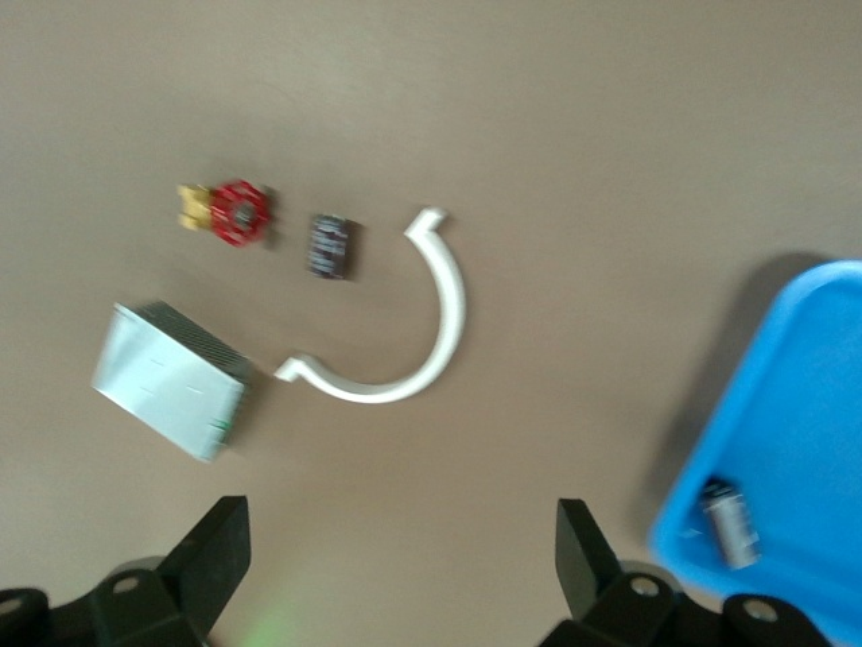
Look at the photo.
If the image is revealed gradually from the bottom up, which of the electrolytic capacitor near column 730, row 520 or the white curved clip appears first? The electrolytic capacitor.
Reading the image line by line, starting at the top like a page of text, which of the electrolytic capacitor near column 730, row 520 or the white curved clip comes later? The electrolytic capacitor.
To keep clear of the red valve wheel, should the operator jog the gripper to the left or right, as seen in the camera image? Right.
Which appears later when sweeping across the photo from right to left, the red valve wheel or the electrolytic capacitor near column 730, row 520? The red valve wheel.
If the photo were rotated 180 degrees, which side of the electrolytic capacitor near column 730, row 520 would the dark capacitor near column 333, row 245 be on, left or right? Right.
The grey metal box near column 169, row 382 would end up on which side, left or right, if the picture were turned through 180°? Right.
